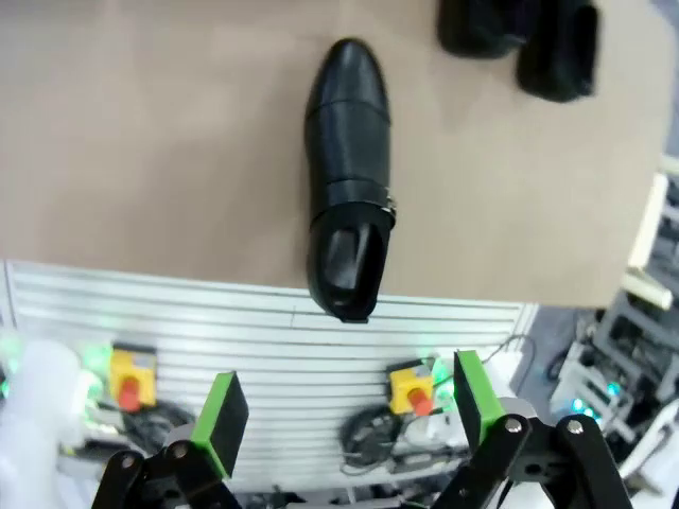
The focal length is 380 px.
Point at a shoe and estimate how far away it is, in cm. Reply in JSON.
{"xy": [347, 122], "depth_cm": 32.9}
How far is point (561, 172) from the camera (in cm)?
48.4
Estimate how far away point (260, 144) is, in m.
0.364
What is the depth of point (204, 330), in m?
0.576
